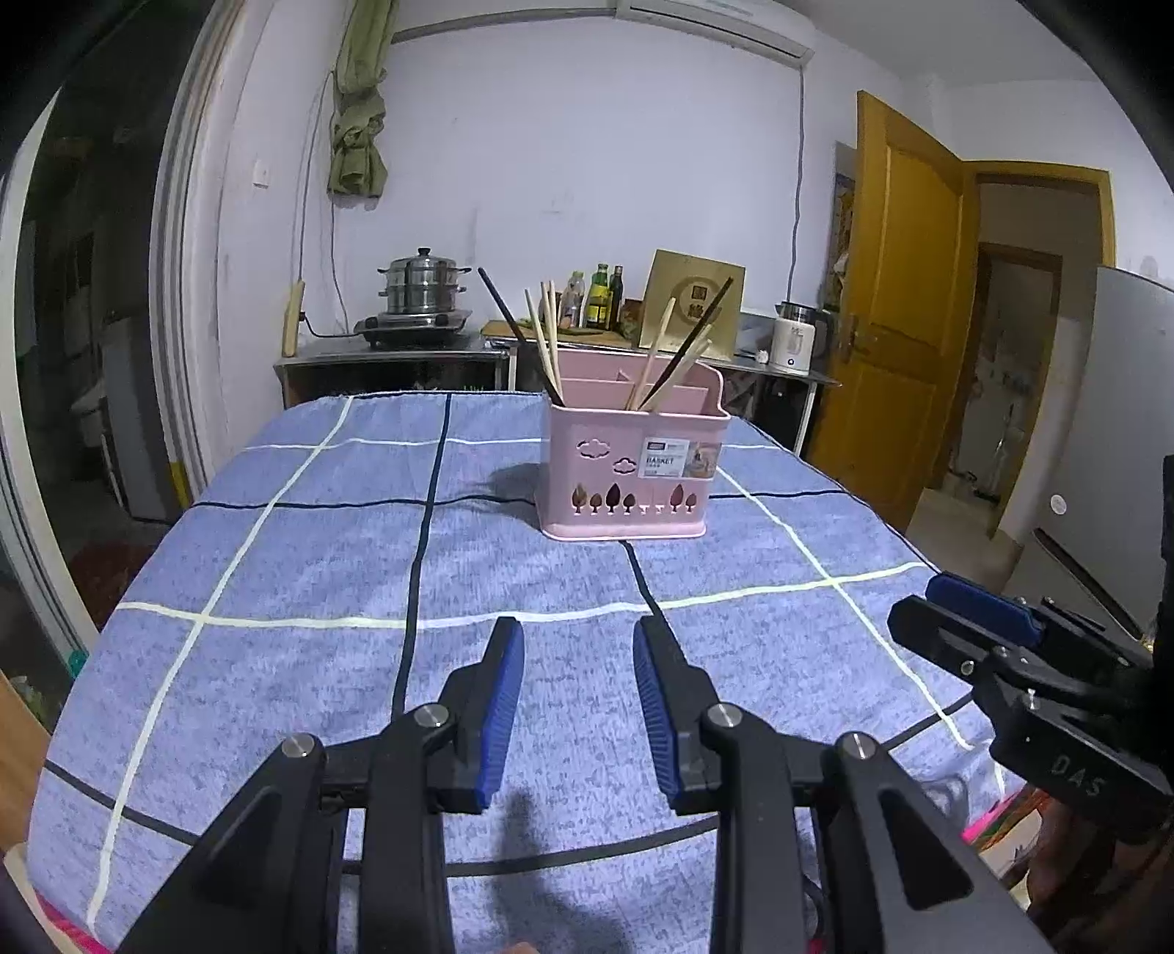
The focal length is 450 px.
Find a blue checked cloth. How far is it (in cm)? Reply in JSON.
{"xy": [271, 614], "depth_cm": 24.5}
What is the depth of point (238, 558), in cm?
28.7
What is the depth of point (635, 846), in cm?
15.7
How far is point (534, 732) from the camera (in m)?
0.208
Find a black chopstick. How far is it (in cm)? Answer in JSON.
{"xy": [556, 389], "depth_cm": 33.2}
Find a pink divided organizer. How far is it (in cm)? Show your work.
Location: (621, 475)
Opposite edges: (543, 440), (717, 460)
Size in the image = √((717 − 543)² + (460 − 440)²) = 175 px
True size ≈ 14.3 cm
Distance = focal length × true size ÷ size in the image = 450 × 14.3 ÷ 175 = 36.8 cm
